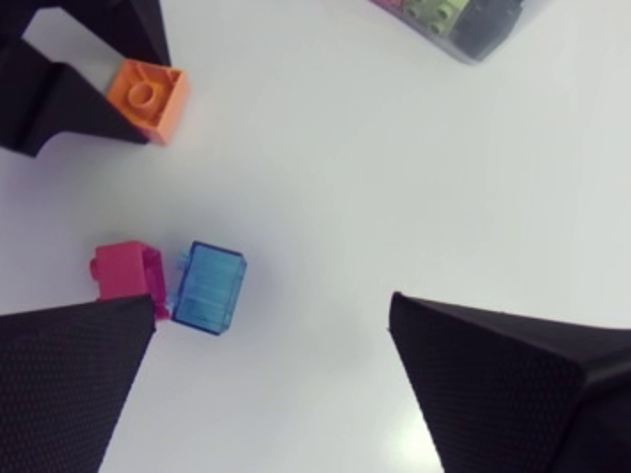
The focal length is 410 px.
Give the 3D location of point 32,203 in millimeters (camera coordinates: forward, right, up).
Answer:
(166, -141, 14)

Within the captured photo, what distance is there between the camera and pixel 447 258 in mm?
186

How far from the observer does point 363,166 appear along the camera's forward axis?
18.8 centimetres

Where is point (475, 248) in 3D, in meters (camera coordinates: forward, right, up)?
(0.188, 0.079, -0.007)

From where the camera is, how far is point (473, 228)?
190 mm

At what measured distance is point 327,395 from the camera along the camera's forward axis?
0.556 ft

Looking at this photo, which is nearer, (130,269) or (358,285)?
(130,269)

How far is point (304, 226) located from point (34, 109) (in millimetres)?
121

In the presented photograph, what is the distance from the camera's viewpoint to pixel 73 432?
0.202 feet

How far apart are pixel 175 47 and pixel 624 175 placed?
11.43 inches

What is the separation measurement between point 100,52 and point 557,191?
0.878ft

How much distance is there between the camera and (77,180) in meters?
0.171

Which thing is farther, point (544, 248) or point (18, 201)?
point (544, 248)

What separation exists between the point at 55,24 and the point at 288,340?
0.740 ft

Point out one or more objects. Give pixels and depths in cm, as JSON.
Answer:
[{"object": "blue brick", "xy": [208, 290], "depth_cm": 14.2}]

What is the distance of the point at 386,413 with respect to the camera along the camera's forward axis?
6.73 inches

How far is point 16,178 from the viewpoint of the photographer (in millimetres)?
167

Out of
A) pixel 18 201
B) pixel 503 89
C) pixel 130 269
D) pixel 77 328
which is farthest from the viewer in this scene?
pixel 503 89
